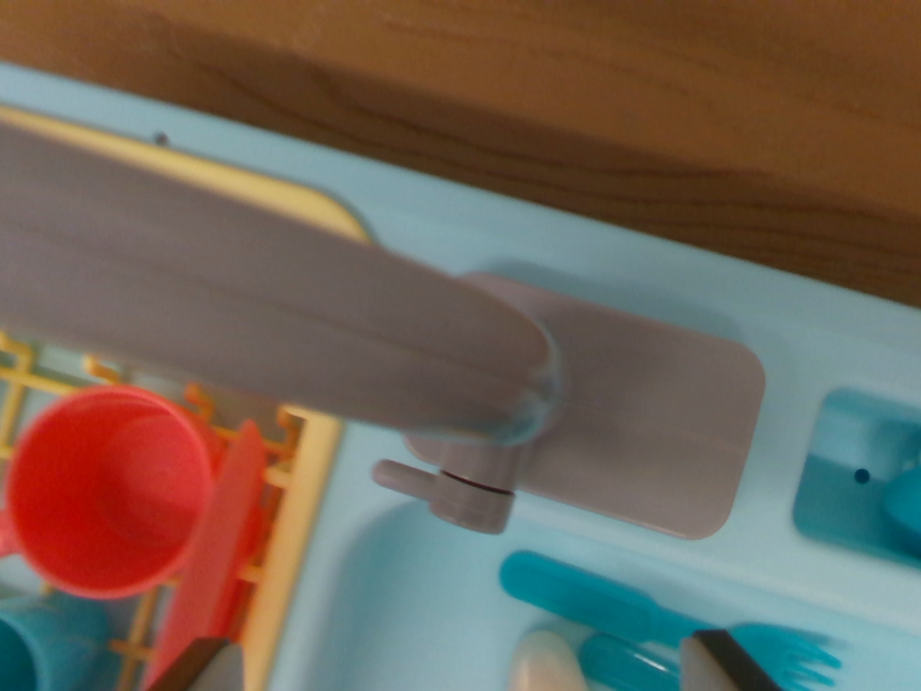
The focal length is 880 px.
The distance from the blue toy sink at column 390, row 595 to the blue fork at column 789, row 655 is 12.8 cm.
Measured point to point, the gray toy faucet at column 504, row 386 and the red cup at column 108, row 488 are 22.6 cm apart.
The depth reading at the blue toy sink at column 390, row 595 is 28.9 cm.
